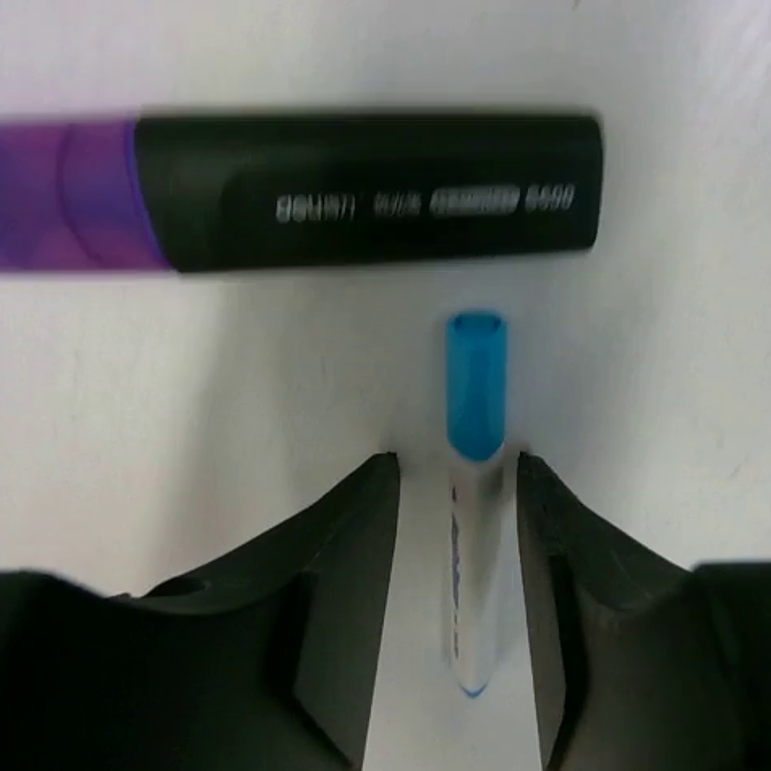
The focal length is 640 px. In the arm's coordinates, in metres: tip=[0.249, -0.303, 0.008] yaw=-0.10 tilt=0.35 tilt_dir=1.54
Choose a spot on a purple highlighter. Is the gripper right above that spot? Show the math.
Purple highlighter: at (156, 193)
Going straight down, the gripper lands at: (451, 468)
Gap right in the image ≈ -0.043 m
Gap up in the image ≈ 0.068 m
Image right, in the arm's axes = (cos(yaw), sin(yaw)) = (cos(-0.10), sin(-0.10)) = (0.995, -0.100)
Image up, in the arm's axes = (-sin(yaw), cos(yaw)) = (0.100, 0.995)
Move = gap right · image right + gap up · image up = -0.043 · (0.995, -0.100) + 0.068 · (0.100, 0.995) = (-0.036, 0.072) m
Target = tip + move = (0.249, -0.303) + (-0.036, 0.072) = (0.213, -0.231) m
Length of the move = √((-0.036)² + 0.072²) = 0.080 m
Lined up (within 0.02 m)? 0.080 ≥ 0.02, so no
